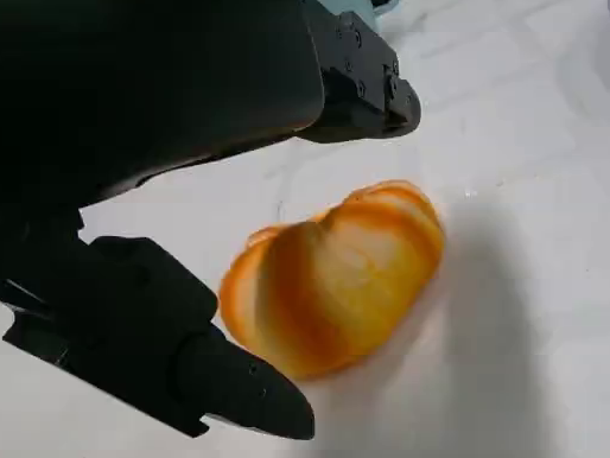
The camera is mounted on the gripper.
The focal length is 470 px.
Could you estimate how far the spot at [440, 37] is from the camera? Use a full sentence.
From the lens, the spot at [440, 37] is about 39.9 centimetres away.
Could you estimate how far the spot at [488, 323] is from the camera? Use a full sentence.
From the lens, the spot at [488, 323] is about 17.8 centimetres away.
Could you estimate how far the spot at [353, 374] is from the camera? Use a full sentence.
From the lens, the spot at [353, 374] is about 19.3 centimetres away.
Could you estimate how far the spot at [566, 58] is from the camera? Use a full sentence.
From the lens, the spot at [566, 58] is about 28.3 centimetres away.
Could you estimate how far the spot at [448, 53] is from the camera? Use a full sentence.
From the lens, the spot at [448, 53] is about 36.9 centimetres away.
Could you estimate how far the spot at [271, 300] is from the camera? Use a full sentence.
From the lens, the spot at [271, 300] is about 17.6 centimetres away.
